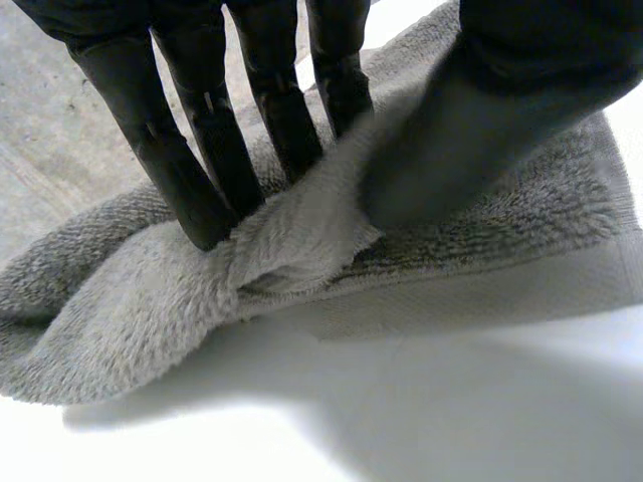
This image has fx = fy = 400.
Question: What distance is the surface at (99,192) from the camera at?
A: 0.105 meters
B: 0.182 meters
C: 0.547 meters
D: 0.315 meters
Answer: C

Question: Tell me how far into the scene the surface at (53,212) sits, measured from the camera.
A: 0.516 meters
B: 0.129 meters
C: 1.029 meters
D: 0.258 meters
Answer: A

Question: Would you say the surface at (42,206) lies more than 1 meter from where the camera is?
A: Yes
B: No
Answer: B

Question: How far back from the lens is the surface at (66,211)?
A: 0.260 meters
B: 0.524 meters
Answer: B

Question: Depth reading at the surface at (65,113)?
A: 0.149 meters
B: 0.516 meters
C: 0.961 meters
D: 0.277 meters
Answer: B

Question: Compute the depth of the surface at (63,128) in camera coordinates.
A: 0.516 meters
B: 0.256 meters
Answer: A

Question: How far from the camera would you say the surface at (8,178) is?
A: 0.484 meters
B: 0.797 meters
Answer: A

